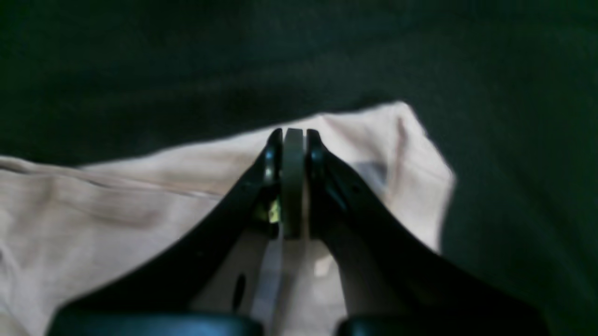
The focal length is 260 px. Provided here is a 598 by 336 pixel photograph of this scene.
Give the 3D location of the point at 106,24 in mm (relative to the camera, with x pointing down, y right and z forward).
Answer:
(-75, -101, 131)

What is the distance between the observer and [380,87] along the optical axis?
133mm

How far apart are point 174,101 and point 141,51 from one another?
3.1cm

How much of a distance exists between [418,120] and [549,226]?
0.09 metres

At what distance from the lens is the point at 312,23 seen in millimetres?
131

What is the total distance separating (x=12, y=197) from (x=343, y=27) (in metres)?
0.20

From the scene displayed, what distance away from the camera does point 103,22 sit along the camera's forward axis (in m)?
0.13

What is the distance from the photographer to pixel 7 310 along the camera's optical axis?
145 millimetres

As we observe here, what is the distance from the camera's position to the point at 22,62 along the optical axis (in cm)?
13.4

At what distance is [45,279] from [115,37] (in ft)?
0.46

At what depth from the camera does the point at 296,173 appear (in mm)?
88

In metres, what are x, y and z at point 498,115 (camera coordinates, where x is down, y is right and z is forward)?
(-0.028, 0.104, 0.133)

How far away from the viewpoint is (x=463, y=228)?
13.8 cm

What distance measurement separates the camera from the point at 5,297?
0.473 ft

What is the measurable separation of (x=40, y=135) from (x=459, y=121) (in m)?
0.23

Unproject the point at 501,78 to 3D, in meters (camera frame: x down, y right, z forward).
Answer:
(-0.047, 0.105, 0.132)

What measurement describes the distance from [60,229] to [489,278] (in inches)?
9.50

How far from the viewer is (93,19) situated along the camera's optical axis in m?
0.13
